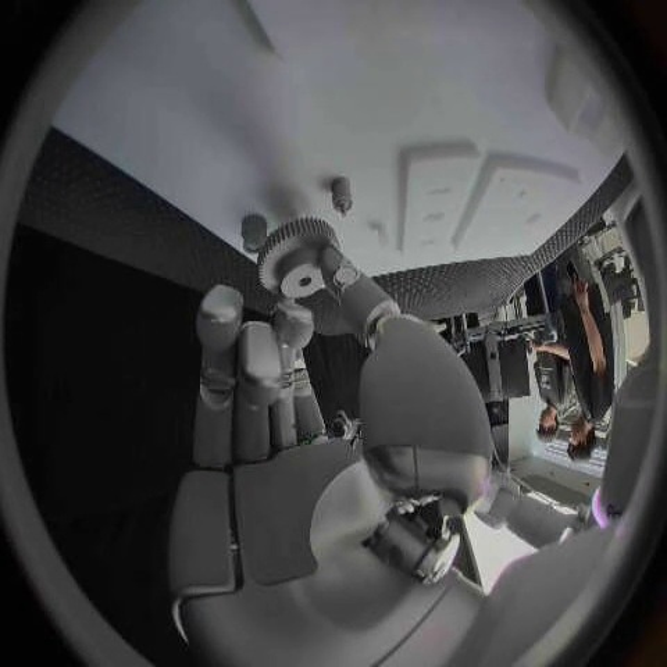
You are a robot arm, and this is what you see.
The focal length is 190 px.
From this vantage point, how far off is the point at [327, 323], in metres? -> The range from the camera to the point at [327, 323] is 0.513 m.
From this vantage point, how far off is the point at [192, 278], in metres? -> The range from the camera to the point at [192, 278] is 0.205 m.
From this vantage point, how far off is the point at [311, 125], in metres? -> The range from the camera to the point at [311, 125] is 0.074 m.
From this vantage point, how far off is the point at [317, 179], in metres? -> The range from the camera to the point at [317, 179] is 0.108 m.
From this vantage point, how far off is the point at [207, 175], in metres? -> The range from the camera to the point at [207, 175] is 0.087 m.
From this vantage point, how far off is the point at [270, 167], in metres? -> The range from the camera to the point at [270, 167] is 0.095 m.
